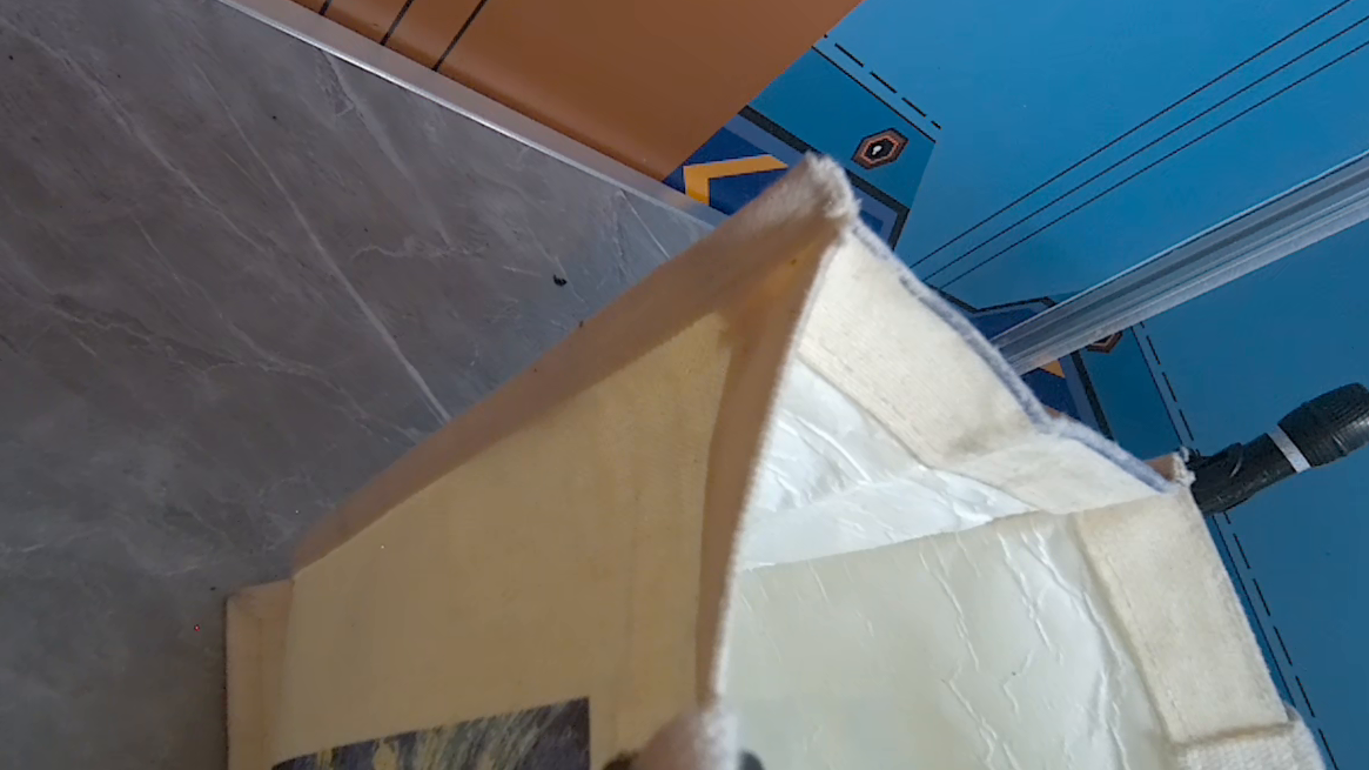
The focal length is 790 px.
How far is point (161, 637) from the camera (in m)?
0.280
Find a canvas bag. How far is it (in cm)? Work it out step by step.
Position in the image: (933, 701)
Edges: (230, 613), (1245, 617)
Size in pixels = √((1245 - 230)² + (617 - 613)²) = 1015 px
Physical size ≈ 34.2 cm
Depth = focal length × physical size / size in pixels = 790 × 34.2 / 1015 = 26.6 cm
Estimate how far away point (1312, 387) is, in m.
0.843
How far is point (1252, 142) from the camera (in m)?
0.760
